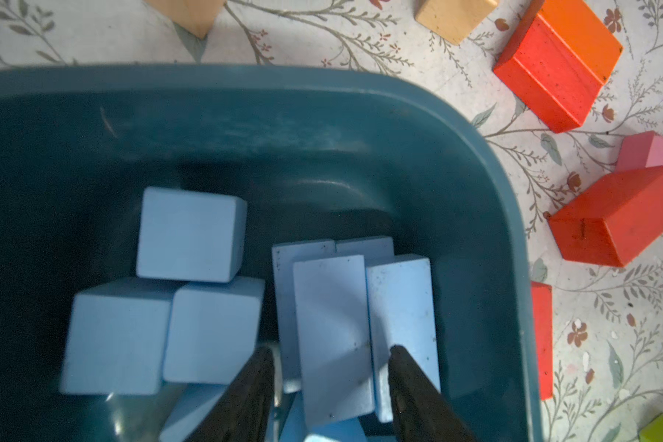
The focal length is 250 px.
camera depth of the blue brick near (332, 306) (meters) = 0.09
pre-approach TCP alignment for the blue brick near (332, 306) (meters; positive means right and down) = +0.00, -0.02
